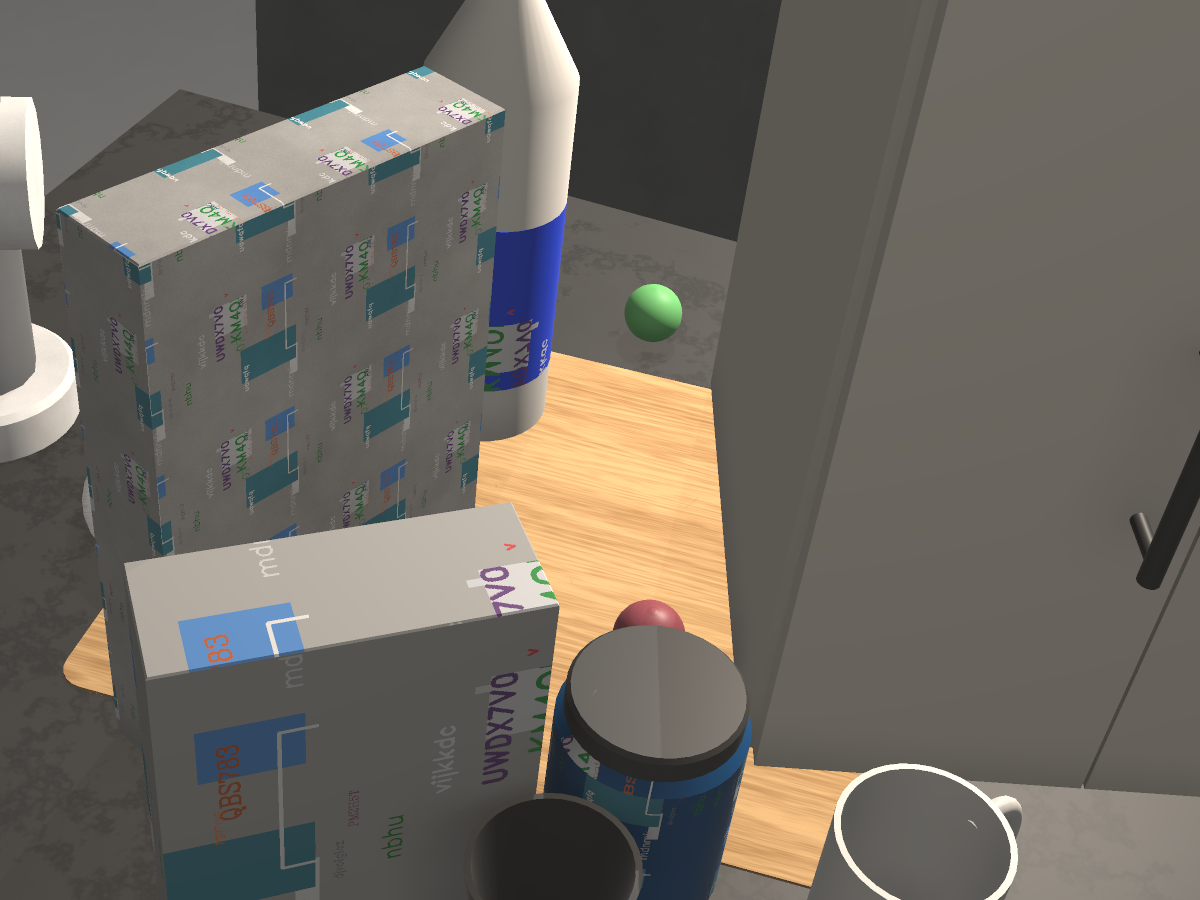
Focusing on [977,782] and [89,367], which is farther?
[977,782]

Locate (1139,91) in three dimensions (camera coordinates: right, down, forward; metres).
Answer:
(0.200, -0.133, 0.613)

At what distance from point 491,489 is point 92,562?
23.6 cm

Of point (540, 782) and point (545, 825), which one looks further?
point (540, 782)

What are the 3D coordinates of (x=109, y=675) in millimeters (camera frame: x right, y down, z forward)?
(-256, 118, 862)

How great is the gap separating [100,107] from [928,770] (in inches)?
83.78

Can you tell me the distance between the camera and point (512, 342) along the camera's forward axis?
0.997 m

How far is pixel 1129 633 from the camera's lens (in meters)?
0.795

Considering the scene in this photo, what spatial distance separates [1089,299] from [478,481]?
44.3 centimetres

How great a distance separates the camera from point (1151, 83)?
0.611 metres

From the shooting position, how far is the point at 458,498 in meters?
0.874

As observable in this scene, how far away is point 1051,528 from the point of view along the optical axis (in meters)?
0.752

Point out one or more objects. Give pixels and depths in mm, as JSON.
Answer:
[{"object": "box", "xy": [339, 705], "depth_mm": 639}, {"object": "ball", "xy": [653, 313], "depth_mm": 1119}]

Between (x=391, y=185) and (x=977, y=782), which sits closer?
(x=391, y=185)

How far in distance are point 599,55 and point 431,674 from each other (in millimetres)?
843

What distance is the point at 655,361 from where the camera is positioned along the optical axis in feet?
3.708

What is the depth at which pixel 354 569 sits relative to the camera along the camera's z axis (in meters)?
0.649

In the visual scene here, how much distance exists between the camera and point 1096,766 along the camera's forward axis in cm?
85.8
